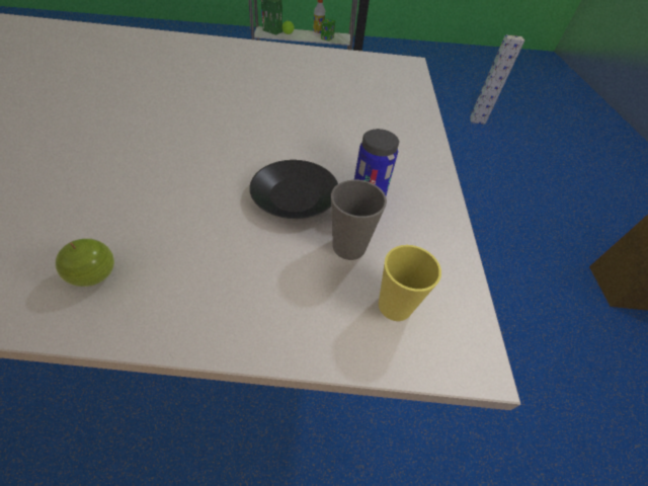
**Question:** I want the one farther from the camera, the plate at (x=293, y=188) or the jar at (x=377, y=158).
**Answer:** plate

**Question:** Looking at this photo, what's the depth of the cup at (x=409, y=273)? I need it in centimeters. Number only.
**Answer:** 47.1

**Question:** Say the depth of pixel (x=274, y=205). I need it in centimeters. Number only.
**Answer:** 60.1

